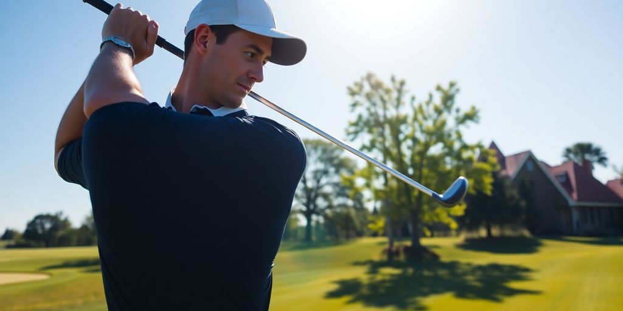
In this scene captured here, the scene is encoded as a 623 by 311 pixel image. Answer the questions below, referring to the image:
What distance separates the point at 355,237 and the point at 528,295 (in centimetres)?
4008

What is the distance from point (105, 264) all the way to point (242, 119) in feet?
1.63

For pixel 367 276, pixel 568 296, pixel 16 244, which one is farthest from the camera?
pixel 16 244

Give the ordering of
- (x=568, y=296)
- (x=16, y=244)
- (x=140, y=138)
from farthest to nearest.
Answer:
1. (x=16, y=244)
2. (x=568, y=296)
3. (x=140, y=138)

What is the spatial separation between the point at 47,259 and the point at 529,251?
94.9 ft

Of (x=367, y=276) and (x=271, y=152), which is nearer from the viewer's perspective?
(x=271, y=152)

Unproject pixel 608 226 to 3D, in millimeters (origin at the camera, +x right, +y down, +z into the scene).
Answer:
(28551, 6867, 43000)

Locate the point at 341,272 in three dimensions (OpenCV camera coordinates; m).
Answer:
(1.30, 5.15, 19.67)

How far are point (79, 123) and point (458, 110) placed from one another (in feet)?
85.3

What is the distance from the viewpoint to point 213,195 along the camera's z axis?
108 centimetres

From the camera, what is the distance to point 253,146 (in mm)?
1136

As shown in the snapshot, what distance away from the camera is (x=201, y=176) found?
3.51ft

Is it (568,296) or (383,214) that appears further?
(383,214)

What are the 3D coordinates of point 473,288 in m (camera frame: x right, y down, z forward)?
(4.80, 3.95, 13.30)

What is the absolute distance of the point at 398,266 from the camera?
21078 millimetres

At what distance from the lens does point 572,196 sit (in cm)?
4222

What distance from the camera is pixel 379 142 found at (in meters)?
26.1

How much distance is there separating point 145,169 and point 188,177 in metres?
0.10

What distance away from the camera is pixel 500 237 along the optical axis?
3497cm

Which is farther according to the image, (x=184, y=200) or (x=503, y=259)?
(x=503, y=259)

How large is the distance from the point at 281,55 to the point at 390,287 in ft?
44.9

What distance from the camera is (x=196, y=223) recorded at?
3.47 ft

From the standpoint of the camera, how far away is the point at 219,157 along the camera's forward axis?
3.57 feet
